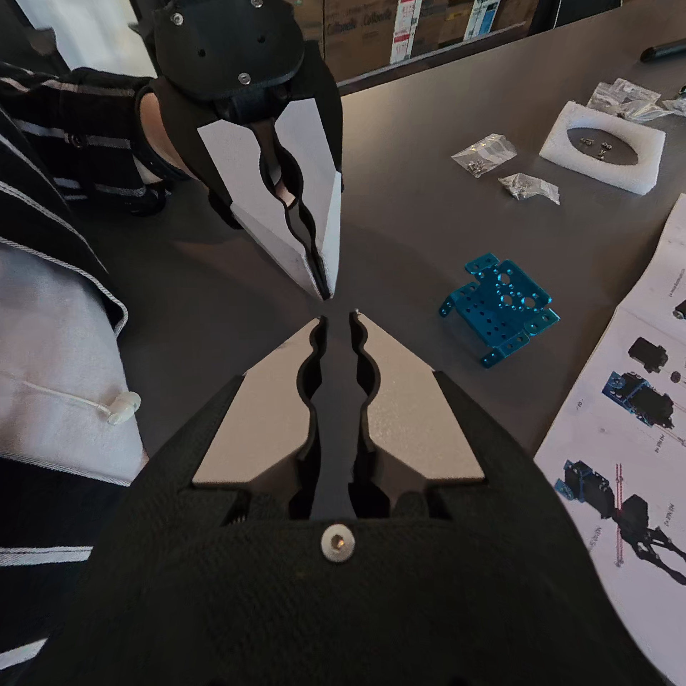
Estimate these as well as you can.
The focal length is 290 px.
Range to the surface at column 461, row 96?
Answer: 383 mm
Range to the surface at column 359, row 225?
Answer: 272 mm
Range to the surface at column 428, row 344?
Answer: 220 mm
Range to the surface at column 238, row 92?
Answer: 144 mm
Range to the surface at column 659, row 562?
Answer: 165 mm
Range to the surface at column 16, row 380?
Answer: 129 mm
